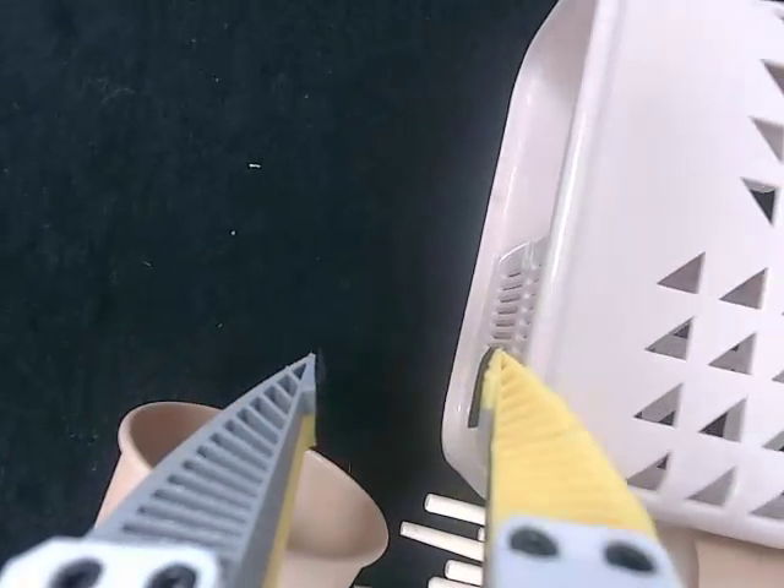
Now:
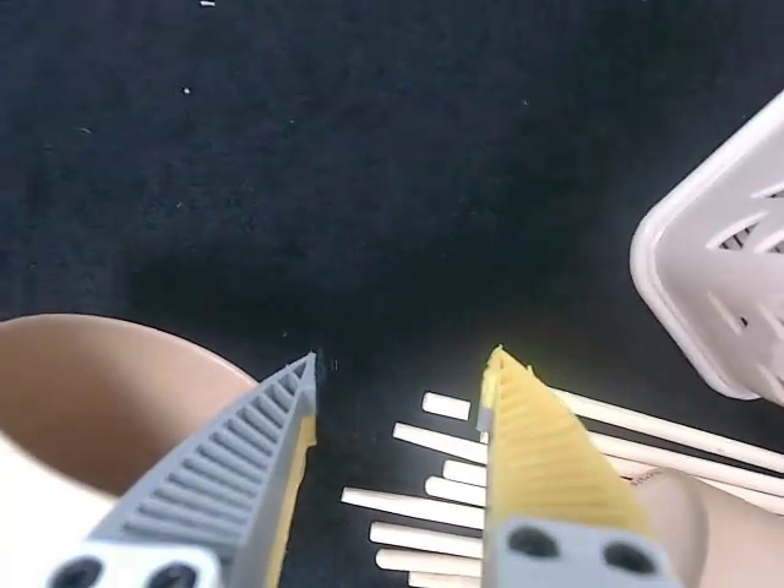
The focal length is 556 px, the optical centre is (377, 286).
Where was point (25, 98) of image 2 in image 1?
[100, 236]
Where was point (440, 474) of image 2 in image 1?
[442, 574]
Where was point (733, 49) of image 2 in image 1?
hidden
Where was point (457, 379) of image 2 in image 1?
[457, 481]
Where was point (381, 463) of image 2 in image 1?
[388, 561]
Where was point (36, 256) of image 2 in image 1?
[96, 367]
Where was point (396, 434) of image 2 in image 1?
[403, 532]
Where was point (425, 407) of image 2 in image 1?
[427, 507]
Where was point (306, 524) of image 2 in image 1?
out of view
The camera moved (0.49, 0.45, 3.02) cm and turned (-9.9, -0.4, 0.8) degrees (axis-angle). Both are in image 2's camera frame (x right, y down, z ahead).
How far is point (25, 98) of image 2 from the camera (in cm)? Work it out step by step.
Match in image 1: (100, 236)
Lens distortion: small
Corrected for the turn = (100, 236) rotated by (9.9, 0.4, -0.8) degrees = (95, 141)
Parallax in x = 95 - 25 = 70 px
Pixels from centre = 95 - 377 = -282 px
Depth = (focal length * move right - pixels from centre * move ahead) / parallax = (556 * 0.49 - (-282) * 3.02) / 70 = (272.44 - (-851.64)) / 70 = 1124.08 / 70 = 16.1 cm
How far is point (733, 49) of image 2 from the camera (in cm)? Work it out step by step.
Match in image 1: hidden, so can't triangulate
Depth ~ 16.8 cm
